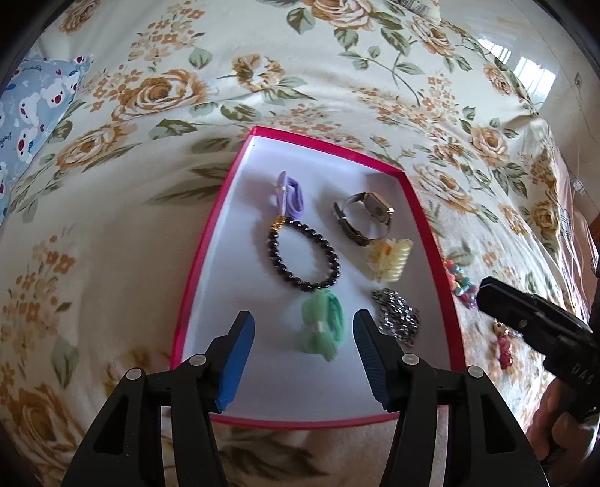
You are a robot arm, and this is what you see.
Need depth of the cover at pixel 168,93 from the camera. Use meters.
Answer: 0.280 meters.
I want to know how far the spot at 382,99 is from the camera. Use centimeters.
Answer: 41.4 centimeters.
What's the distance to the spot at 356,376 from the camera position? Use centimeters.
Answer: 14.8 centimeters.
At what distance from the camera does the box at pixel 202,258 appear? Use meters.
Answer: 0.143 meters.
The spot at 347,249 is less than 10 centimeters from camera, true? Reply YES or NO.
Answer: NO.
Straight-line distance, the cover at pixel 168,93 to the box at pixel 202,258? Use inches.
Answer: 14.3 inches.
